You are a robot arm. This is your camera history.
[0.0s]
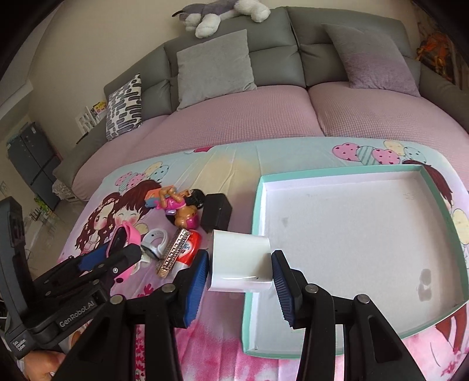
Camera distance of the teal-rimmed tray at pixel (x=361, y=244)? about 0.178 m
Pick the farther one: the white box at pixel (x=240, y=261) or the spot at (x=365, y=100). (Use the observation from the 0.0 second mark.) the spot at (x=365, y=100)
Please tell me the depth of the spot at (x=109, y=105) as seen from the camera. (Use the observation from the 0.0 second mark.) about 0.885 m
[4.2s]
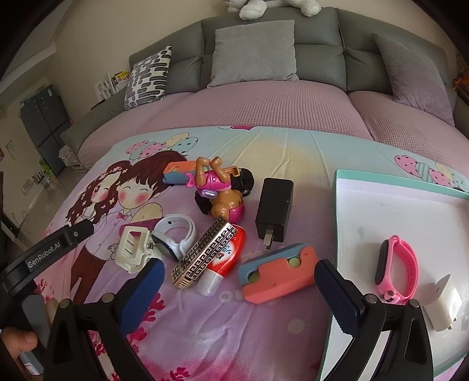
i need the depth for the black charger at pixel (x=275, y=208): about 0.159 m
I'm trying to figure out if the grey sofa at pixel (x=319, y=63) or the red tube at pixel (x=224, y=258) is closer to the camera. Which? the red tube
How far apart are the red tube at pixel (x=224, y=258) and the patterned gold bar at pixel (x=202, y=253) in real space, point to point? about 0.022 m
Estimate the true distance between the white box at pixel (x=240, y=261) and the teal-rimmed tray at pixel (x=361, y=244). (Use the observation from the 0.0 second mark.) about 0.164 m
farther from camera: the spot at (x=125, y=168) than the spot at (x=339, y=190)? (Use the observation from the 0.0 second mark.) yes
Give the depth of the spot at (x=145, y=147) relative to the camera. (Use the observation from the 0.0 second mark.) about 0.603 m
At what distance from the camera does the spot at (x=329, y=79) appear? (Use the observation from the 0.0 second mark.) about 0.614 m
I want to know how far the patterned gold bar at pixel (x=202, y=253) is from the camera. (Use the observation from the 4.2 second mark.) about 0.152 m
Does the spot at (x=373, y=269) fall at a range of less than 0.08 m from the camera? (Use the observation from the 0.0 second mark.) no
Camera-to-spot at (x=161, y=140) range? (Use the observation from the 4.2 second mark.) about 0.379 m
